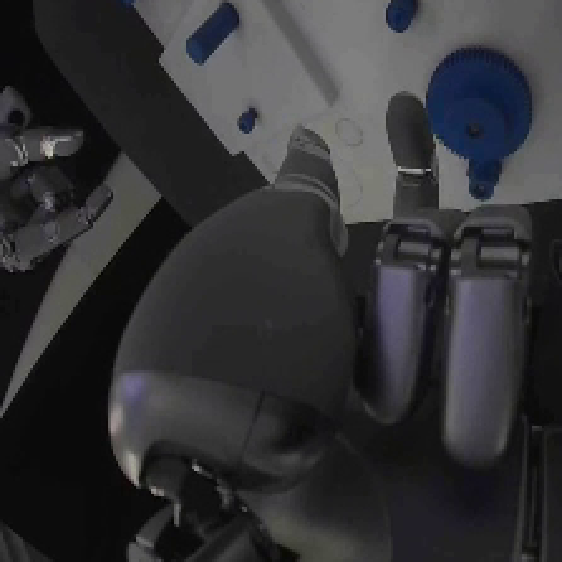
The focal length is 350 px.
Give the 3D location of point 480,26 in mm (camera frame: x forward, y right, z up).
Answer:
(128, 95, 97)

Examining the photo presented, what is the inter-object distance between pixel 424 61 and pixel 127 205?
4.402ft

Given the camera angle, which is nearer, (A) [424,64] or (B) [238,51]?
(A) [424,64]

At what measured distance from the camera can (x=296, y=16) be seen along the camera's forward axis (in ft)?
0.61

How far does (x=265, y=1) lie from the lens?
17.9 centimetres

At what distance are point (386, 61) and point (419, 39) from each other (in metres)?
0.03

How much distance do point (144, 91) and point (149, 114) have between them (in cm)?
3.7

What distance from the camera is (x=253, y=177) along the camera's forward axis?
0.39 m

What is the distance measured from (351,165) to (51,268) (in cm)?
129.3

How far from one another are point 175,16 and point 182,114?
0.14 m

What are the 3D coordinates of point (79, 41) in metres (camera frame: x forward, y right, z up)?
(0.397, -0.296, 0.244)

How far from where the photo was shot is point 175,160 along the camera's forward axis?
486 millimetres

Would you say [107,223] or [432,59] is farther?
[107,223]

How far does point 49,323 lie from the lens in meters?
1.19

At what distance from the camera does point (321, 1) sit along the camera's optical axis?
169mm

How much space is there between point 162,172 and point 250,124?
33.9 cm

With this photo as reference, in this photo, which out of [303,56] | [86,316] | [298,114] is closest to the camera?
[303,56]

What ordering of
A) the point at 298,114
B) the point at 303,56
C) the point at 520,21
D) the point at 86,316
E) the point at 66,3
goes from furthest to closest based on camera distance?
the point at 86,316 > the point at 66,3 > the point at 298,114 > the point at 303,56 > the point at 520,21

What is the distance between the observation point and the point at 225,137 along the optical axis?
0.32m

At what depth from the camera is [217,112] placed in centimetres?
29.3

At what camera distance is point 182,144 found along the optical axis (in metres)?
0.44

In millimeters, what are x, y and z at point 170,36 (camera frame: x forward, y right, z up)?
(270, -106, 166)

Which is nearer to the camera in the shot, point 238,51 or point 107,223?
point 238,51
